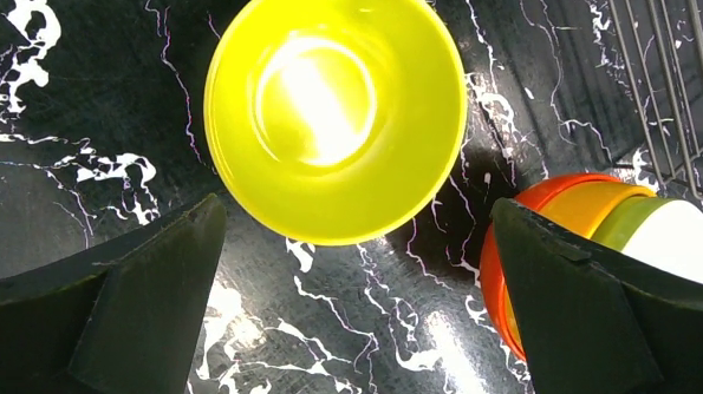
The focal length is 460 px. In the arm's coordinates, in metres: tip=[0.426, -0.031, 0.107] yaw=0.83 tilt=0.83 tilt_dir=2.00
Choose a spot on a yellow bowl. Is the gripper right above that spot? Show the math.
Yellow bowl: pixel (337, 99)
Spot straight below the gripper: (296, 168)
Gap right in the picture ≈ 0.021 m
Gap up in the picture ≈ 0.034 m
Picture right, in the arm's axes = (cos(yaw), sin(yaw)) = (cos(0.83), sin(0.83)) = (0.675, 0.738)
Picture up, in the arm's axes = (-sin(yaw), cos(yaw)) = (-0.738, 0.675)
Move = gap right * picture right + gap up * picture up = 0.021 * (0.675, 0.738) + 0.034 * (-0.738, 0.675) = (-0.011, 0.038) m
New position = tip + move = (0.426, -0.031) + (-0.011, 0.038) = (0.415, 0.007) m
Distance to move = sqrt((-0.011)^2 + 0.038^2) = 0.040 m
Lined up (within 0.02 m)? 0.040 >= 0.02, so no
